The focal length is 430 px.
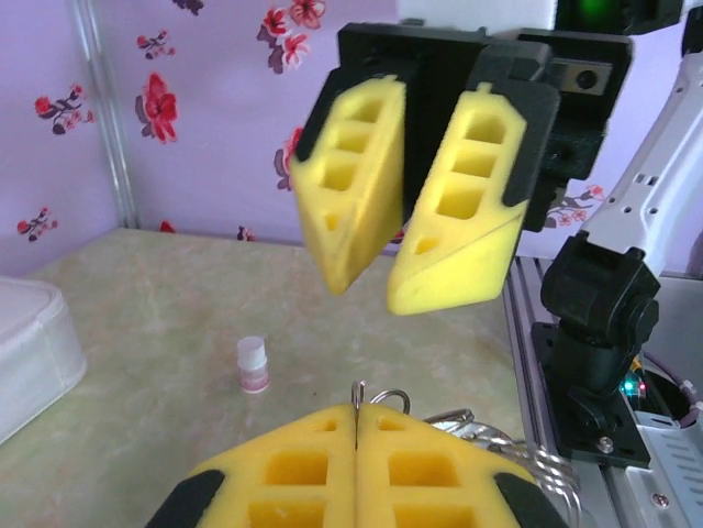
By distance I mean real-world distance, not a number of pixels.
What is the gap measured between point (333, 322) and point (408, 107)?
0.427m

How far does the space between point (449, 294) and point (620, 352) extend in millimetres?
342

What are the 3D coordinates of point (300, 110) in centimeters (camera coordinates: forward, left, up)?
(71.7, 8.5, 25.4)

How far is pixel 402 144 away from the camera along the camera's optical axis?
0.451ft

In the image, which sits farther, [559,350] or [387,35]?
[559,350]

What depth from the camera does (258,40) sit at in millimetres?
685

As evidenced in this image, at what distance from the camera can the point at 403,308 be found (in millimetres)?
110

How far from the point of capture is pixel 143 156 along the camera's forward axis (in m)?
0.819

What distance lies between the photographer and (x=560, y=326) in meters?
0.409

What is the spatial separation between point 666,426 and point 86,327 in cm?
63.5

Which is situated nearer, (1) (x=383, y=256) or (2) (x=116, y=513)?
(2) (x=116, y=513)

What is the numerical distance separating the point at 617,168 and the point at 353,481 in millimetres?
710

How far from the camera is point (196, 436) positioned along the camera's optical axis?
378 mm

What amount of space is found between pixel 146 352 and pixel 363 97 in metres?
0.450

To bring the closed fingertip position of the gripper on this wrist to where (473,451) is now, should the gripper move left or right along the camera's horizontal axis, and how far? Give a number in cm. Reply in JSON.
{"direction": "right", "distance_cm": 1.9}

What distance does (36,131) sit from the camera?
0.670 meters

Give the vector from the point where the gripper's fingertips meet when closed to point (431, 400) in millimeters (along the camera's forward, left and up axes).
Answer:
(325, -76, -104)

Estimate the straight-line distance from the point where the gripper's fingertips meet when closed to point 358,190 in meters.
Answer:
0.054

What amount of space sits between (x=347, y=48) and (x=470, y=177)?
0.072m

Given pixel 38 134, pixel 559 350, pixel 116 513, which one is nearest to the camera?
pixel 116 513

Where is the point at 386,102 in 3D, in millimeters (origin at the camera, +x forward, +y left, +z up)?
(127, -10, 48)

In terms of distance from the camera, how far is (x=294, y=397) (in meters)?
0.423

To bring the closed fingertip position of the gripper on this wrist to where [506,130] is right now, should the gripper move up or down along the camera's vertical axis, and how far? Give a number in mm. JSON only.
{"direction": "up", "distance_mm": 65}

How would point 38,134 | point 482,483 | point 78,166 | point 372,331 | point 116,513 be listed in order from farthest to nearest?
point 78,166, point 38,134, point 372,331, point 116,513, point 482,483

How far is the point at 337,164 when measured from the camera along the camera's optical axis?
123mm

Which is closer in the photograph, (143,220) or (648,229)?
(648,229)

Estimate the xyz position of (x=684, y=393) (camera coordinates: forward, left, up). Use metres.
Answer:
(0.423, -0.330, -0.128)
